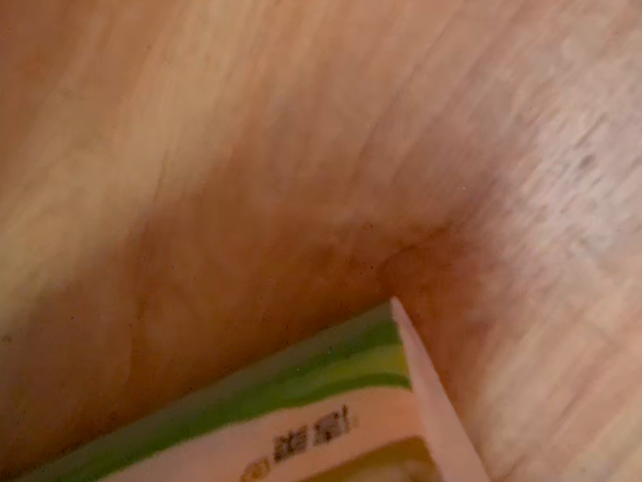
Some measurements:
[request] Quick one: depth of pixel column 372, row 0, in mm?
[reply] 110 millimeters
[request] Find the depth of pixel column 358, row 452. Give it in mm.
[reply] 96 millimeters
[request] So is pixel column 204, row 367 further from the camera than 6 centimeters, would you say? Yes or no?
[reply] yes
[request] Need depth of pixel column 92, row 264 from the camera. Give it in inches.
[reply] 5.0 inches
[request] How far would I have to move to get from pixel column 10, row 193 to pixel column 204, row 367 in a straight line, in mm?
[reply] 52 millimeters
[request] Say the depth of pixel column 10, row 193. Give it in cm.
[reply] 12.1 centimeters
